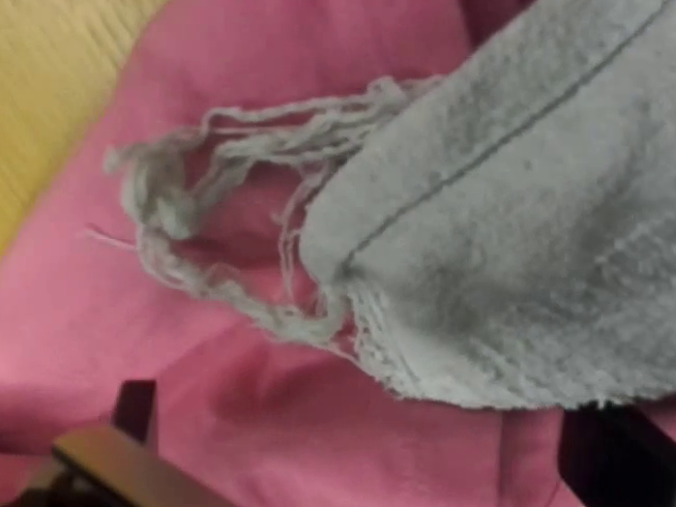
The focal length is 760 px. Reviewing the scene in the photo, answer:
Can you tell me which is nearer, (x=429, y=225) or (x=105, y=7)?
(x=429, y=225)

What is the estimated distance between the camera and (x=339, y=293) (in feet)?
0.546

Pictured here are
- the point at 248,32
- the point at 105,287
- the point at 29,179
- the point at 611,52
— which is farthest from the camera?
the point at 29,179

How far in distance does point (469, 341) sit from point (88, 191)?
9.8cm

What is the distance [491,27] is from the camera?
0.158 m

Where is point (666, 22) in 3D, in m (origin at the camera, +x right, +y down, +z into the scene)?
(0.049, -0.035, 0.128)

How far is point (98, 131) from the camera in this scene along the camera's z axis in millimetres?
179

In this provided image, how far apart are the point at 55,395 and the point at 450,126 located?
0.449 feet

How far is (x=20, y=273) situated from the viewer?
197mm

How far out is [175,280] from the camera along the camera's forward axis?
173 mm

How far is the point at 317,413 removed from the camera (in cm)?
17.9

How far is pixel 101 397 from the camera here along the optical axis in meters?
0.207

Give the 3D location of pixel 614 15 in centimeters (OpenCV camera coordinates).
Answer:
(4.2, -3.7, 13.0)

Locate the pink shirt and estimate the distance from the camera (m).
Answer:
(216,338), 0.194 m

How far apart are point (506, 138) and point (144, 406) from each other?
8.0 cm

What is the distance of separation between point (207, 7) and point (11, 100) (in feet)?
0.238

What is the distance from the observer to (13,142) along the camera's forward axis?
0.207 m

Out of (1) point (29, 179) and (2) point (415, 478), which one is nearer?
(2) point (415, 478)
